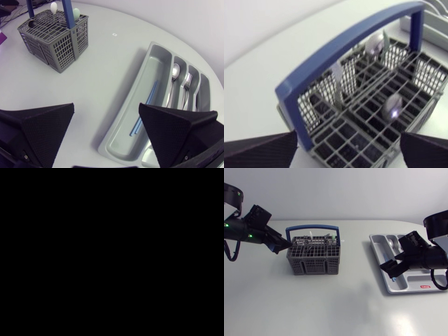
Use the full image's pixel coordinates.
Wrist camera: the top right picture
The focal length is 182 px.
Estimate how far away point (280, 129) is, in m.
0.341
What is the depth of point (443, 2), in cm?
57.5
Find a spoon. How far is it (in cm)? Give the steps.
Pixel: (392, 105)
Edge pixels: (382, 118), (402, 98)
Size in pixels = √((402 − 382)² + (118 − 98)²) = 28 px
Actual size ≈ 3.3 cm
Distance = focal length × actual size / size in pixels = 182 × 3.3 / 28 = 21.4 cm
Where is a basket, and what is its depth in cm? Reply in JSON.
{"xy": [372, 111], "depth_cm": 22.2}
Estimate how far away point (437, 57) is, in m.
0.430
